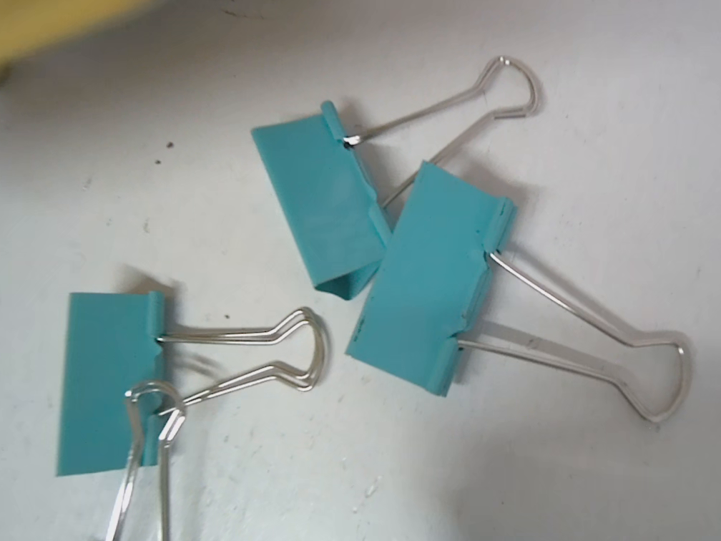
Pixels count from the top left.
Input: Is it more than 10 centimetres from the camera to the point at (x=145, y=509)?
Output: Yes
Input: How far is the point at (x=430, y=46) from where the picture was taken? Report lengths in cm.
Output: 14.4
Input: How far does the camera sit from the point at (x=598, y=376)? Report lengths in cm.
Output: 10.6
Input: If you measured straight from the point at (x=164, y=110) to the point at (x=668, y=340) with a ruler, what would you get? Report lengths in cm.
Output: 16.9
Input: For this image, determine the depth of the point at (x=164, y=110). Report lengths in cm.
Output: 17.7
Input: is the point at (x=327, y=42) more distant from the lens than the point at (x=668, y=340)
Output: Yes
